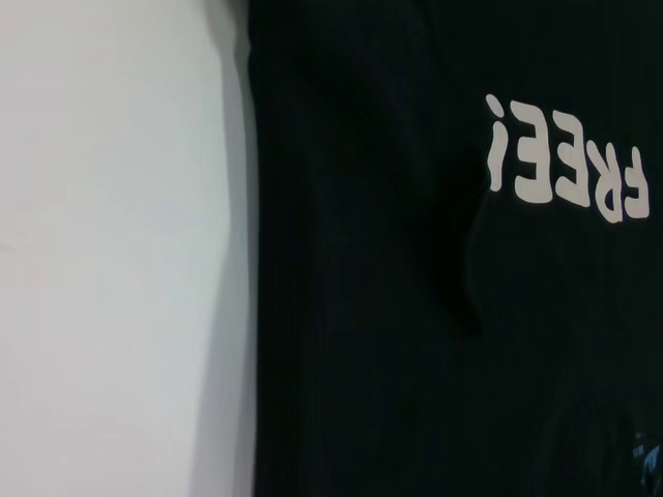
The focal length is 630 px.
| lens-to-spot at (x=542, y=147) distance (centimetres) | 35.4 |
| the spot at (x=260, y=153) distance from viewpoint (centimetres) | 22.7 |
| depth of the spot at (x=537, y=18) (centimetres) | 37.8 |
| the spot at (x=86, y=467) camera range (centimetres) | 16.9 |
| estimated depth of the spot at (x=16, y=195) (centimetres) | 17.3 |
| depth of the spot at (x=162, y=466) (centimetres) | 18.1 |
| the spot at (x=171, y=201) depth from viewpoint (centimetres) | 20.2 |
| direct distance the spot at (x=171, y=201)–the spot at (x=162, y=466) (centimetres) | 8.0 |
